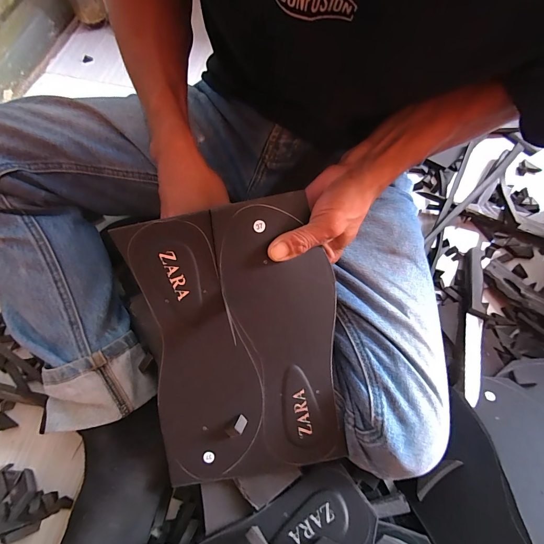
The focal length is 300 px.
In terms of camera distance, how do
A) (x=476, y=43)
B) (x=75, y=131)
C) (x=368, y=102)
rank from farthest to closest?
1. (x=75, y=131)
2. (x=368, y=102)
3. (x=476, y=43)

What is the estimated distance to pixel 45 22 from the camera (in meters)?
0.629

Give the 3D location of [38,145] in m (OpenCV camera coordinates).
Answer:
(-0.255, -0.138, 0.330)

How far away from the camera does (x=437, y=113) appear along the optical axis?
0.275 m

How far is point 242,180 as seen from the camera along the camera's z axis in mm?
375

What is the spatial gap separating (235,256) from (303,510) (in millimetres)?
251

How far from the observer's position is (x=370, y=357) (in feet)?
0.949

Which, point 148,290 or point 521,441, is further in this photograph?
point 521,441

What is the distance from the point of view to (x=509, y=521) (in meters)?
0.258

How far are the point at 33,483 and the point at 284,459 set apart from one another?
29.3cm

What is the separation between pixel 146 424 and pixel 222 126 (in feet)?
1.171

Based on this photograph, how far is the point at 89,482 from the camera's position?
1.008 ft

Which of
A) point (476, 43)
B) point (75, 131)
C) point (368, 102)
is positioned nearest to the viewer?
point (476, 43)

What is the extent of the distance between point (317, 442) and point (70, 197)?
0.383 m

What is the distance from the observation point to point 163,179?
0.993 feet

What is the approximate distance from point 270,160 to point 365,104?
0.379ft

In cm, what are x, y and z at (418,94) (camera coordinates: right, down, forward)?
(13.5, -16.4, 27.9)

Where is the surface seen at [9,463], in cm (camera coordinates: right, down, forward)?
(-31.1, 22.7, 35.9)

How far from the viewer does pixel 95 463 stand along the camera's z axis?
31.2 centimetres

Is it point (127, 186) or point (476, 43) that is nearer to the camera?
point (476, 43)

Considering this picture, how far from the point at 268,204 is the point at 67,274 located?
244 mm

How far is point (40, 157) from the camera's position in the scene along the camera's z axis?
33.2 centimetres

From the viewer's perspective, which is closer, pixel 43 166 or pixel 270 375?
pixel 270 375
